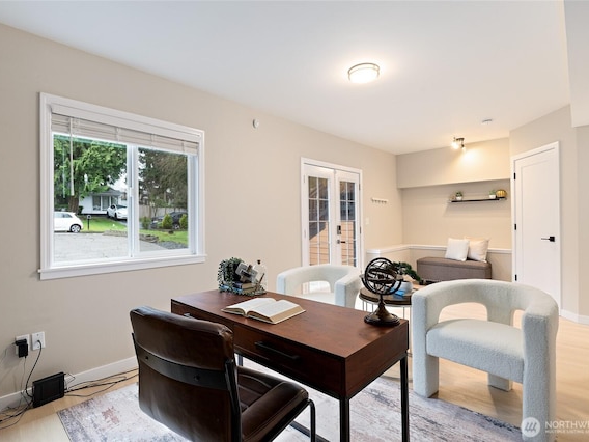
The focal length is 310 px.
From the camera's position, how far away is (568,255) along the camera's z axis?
3857mm

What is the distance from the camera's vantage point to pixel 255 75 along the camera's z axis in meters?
2.82

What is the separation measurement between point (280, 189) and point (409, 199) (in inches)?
148

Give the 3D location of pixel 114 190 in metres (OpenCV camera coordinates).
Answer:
(-1.54, -0.26, 2.65)

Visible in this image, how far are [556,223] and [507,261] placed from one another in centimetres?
151

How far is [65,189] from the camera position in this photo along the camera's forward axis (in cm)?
235

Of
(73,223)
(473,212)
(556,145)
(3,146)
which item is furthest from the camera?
(473,212)

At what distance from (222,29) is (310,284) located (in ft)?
11.0

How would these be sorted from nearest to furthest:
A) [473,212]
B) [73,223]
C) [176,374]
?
[176,374], [73,223], [473,212]

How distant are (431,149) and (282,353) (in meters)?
5.79

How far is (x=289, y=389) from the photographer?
1304mm

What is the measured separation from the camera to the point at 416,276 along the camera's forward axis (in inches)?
97.9

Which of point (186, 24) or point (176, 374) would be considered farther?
point (186, 24)

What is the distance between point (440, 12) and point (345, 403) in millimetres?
2295

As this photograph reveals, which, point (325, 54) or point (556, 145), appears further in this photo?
point (556, 145)

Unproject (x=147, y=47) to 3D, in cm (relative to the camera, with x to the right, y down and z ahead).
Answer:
(-110, -131, 233)

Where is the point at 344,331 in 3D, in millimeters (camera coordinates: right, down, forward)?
(209, 461, 1324)

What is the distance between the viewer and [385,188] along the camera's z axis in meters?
6.19

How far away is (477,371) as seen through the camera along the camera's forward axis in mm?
2553

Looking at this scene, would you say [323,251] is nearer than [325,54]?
No

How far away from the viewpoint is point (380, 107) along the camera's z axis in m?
3.72

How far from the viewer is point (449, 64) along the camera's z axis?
8.95 feet

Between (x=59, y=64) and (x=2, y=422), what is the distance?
2.41m
